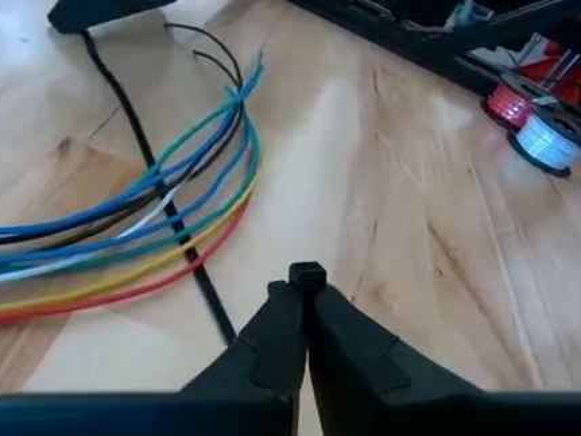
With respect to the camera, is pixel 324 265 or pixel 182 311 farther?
pixel 324 265

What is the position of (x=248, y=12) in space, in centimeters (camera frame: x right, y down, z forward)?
(-4.1, -19.6, 41.9)

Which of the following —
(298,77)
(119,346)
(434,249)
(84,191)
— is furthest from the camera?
(298,77)

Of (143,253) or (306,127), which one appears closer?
(143,253)

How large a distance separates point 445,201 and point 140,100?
206 mm

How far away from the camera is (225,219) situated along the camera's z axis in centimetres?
20.1

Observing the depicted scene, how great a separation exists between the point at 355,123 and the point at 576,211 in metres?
0.213

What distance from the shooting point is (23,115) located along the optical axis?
19.5cm

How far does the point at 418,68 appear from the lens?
1.659 feet

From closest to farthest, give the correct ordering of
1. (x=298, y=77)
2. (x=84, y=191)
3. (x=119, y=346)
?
(x=119, y=346), (x=84, y=191), (x=298, y=77)

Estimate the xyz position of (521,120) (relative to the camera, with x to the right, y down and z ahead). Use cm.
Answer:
(23.1, -9.7, 45.2)

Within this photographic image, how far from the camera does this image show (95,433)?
0.034 meters

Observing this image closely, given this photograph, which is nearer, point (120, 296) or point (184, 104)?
point (120, 296)

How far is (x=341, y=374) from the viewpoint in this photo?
0.073 meters

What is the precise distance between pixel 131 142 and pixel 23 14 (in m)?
0.128

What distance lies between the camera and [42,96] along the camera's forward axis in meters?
0.209

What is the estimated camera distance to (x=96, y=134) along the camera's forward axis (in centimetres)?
20.6

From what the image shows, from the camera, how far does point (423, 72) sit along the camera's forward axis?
1.655 feet

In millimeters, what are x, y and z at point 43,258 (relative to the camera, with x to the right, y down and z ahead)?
(-85, 14, 145)

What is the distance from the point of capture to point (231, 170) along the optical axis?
230mm

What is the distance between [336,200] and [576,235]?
221 mm

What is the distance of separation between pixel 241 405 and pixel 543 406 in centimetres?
2.4

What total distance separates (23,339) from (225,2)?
377 mm
